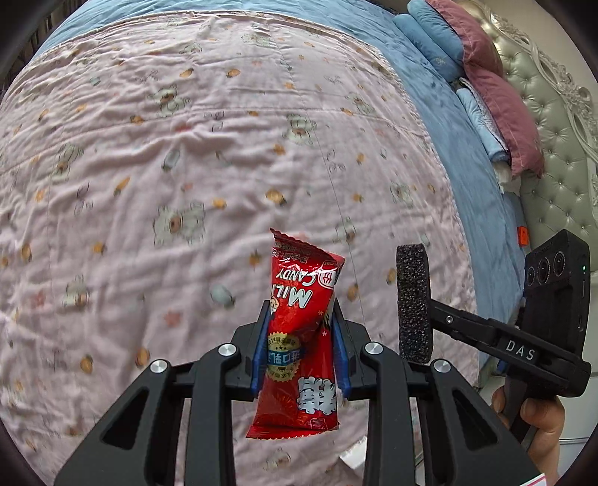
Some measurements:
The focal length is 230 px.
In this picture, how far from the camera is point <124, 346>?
The camera is 0.160 metres from point <124, 346>.

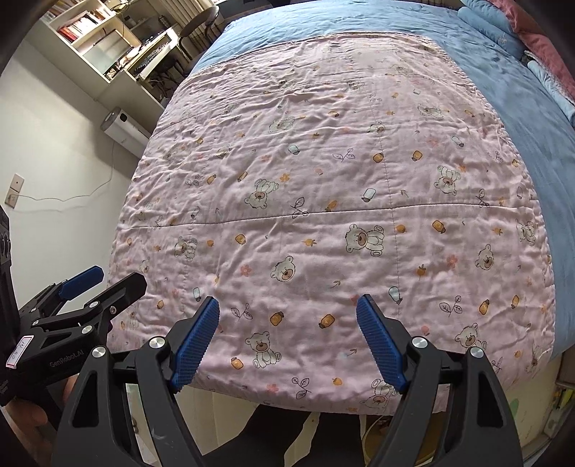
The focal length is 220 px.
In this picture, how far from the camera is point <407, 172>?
The camera is 0.310 metres from point <407, 172>.

